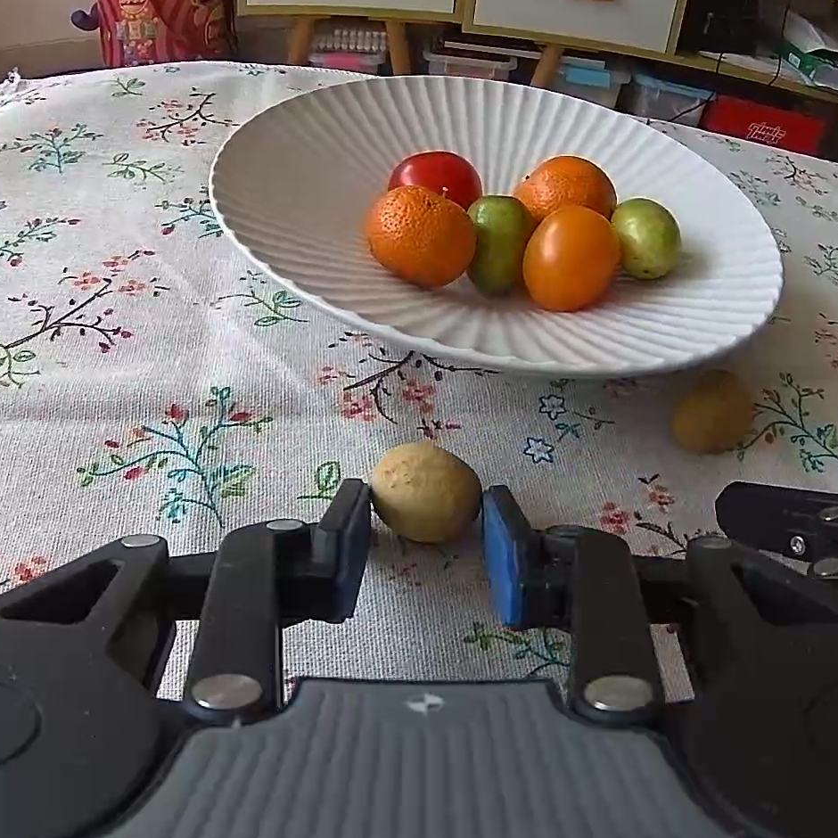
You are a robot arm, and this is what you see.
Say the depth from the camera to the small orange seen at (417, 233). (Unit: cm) 20.6 cm
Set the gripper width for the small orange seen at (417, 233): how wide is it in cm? 3.7 cm
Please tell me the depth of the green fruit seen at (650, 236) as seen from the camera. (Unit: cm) 22.0 cm
